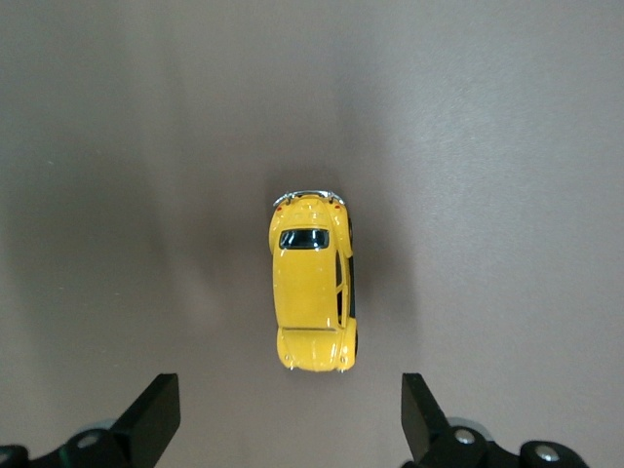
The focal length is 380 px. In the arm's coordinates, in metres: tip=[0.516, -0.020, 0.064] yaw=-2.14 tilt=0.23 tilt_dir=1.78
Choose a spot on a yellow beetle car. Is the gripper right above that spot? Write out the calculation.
Yellow beetle car: at (310, 238)
Spot straight below the gripper: (310, 330)
Offset right in the picture: about 0.001 m
Offset up in the picture: about 0.052 m
Picture right, in the arm's axes = (cos(yaw), sin(yaw)) = (cos(-2.14), sin(-2.14)) = (-0.539, -0.842)
Picture up, in the arm's axes = (-sin(yaw), cos(yaw)) = (0.842, -0.539)
Move = offset right * picture right + offset up * picture up = 0.001 * (-0.539, -0.842) + 0.052 * (0.842, -0.539) = (0.043, -0.029) m
New position = tip + move = (0.516, -0.020) + (0.043, -0.029) = (0.559, -0.049) m
Distance to move = sqrt(0.043^2 + (-0.029)^2) = 0.052 m
Lined up (within 0.02 m)? 0.052 >= 0.02, so no
